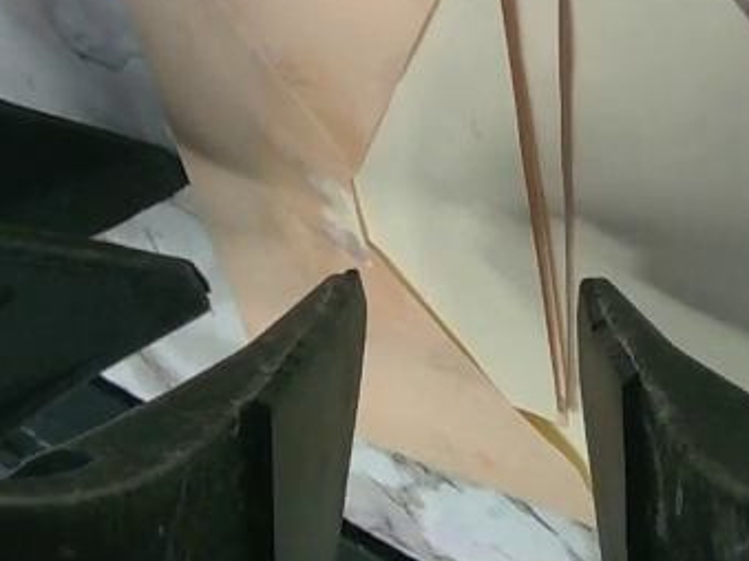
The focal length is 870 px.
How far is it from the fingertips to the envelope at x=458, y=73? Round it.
Looks like 4 centimetres.

